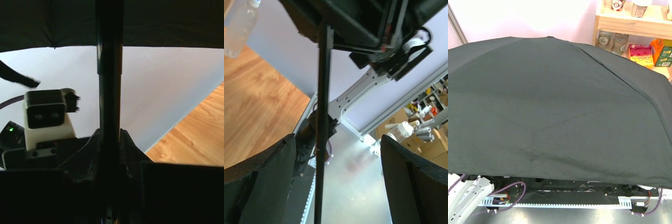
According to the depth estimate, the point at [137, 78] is 26.8 inches from the camera.
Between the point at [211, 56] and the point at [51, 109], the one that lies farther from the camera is the point at [211, 56].
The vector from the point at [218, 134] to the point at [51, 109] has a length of 20.8 inches.
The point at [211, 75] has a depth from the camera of 29.7 inches.
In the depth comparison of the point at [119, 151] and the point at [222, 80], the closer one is the point at [119, 151].
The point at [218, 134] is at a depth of 23.0 inches.
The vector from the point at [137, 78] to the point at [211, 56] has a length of 11.7 inches.
